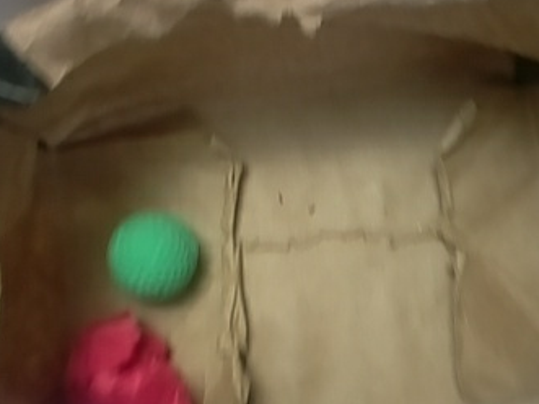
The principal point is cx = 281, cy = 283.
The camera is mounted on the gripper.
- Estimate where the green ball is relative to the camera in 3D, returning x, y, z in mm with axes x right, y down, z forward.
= (-57, -14, 237)
